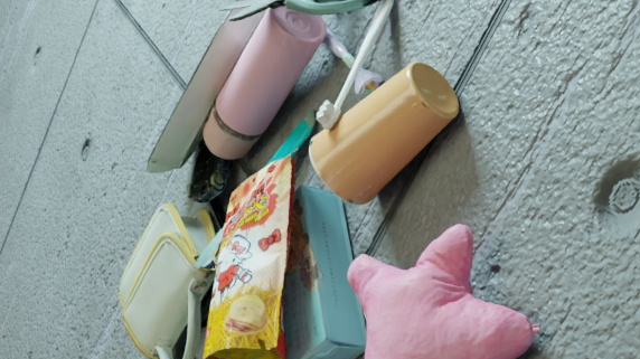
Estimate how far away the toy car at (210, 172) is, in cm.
120.1
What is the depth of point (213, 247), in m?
1.20
